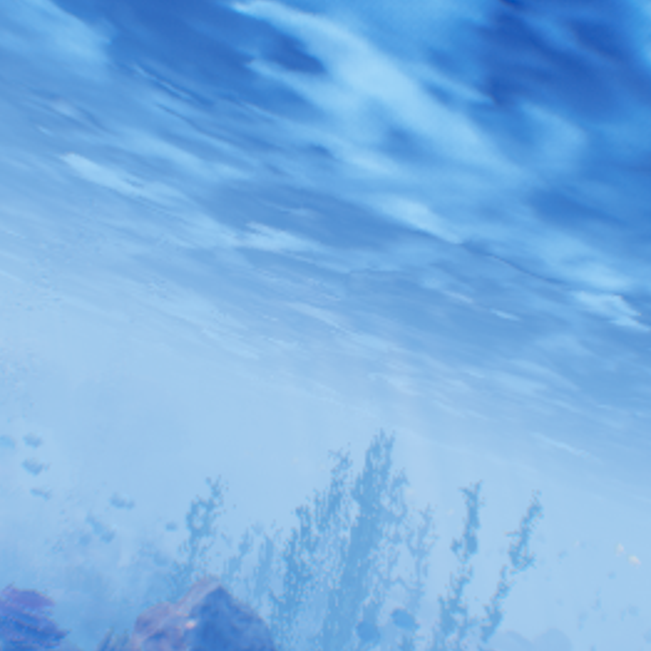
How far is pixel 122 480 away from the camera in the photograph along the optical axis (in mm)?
50135

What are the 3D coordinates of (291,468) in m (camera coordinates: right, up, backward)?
(-2.74, -11.21, -63.63)

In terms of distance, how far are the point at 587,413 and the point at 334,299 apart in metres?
11.7

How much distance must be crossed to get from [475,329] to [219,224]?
8.51 metres

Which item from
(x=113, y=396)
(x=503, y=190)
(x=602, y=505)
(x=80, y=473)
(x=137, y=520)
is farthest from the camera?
(x=602, y=505)

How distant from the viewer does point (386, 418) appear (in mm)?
54958

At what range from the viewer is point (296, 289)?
27.5 meters

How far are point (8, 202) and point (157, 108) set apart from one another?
15345 millimetres

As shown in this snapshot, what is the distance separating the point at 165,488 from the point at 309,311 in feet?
80.0

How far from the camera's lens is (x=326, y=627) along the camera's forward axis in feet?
70.0

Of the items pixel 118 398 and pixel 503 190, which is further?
pixel 118 398

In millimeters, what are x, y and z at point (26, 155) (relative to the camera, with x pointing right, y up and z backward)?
(-8629, 4929, -22564)

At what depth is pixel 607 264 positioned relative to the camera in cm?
1649

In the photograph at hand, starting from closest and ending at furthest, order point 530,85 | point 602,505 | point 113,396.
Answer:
point 530,85, point 113,396, point 602,505

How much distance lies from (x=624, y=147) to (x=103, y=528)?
1864cm

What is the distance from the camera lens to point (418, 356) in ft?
104

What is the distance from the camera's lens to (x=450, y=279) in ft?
68.3

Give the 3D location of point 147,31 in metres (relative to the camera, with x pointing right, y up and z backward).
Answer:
(-3.02, 5.00, -13.22)

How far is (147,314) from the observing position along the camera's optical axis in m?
44.7

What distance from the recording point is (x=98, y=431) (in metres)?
50.7

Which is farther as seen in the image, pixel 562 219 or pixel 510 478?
pixel 510 478

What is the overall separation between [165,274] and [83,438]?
23099 millimetres

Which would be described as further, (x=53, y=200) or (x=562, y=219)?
(x=53, y=200)
